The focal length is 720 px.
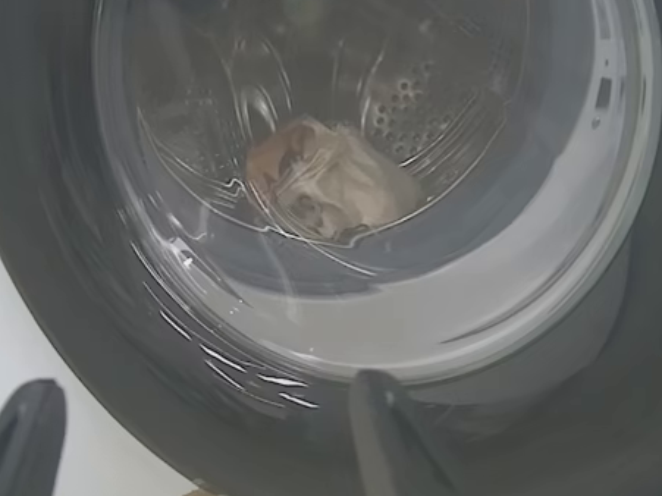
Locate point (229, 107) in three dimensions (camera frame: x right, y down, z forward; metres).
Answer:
(-0.073, -0.100, 0.514)

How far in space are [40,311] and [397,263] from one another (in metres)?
0.24

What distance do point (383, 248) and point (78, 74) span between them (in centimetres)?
24.3

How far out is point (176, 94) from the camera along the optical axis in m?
0.48

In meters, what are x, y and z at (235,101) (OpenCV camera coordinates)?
(-0.069, -0.104, 0.514)

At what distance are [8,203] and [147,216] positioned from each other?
89mm

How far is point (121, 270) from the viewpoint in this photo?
453 millimetres

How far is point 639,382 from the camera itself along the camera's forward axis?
0.33 meters

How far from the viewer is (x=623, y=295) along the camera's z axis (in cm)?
32.9

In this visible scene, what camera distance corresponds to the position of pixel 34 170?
41.9 centimetres

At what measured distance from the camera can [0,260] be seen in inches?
18.63

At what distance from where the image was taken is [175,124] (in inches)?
19.35

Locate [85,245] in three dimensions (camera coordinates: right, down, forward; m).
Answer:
(-0.156, -0.001, 0.445)

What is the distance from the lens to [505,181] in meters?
0.50

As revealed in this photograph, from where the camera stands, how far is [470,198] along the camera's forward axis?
0.52 m
